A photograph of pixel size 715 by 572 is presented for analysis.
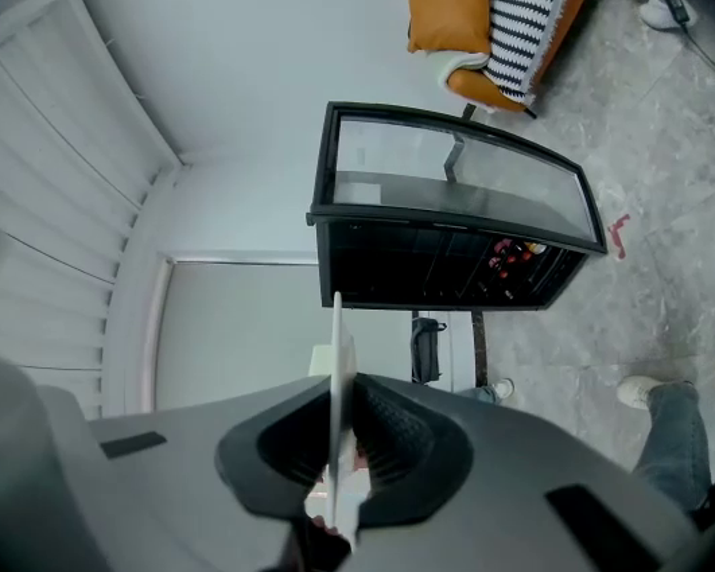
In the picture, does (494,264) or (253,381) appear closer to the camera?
(494,264)

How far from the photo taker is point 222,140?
136.3 cm

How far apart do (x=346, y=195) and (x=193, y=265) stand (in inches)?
66.93

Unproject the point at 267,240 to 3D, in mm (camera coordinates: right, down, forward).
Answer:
(-620, -314, 1305)

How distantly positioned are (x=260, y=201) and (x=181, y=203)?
2.706ft

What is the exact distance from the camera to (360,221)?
413mm

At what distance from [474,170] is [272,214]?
131.1cm

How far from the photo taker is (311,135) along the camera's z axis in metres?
1.426

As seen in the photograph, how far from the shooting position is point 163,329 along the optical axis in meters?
1.256

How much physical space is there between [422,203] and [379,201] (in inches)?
3.89

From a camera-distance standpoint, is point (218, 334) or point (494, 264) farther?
point (218, 334)

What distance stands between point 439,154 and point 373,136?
187 mm

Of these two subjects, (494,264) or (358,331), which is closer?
(494,264)

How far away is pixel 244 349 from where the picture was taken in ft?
4.165

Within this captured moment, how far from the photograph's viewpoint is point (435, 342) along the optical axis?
1.188 metres

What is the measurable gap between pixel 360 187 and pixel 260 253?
1129mm

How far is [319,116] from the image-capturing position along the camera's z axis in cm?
127.1

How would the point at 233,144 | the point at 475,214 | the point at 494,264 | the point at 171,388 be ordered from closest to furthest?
the point at 475,214 → the point at 494,264 → the point at 171,388 → the point at 233,144

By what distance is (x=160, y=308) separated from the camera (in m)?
1.289

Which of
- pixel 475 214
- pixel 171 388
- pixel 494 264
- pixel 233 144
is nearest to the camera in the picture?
pixel 475 214

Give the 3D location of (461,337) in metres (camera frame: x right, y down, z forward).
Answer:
(0.685, 0.340, 1.258)

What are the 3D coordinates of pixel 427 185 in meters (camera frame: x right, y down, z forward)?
(0.172, -0.244, 0.450)

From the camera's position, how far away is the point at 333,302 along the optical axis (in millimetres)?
690
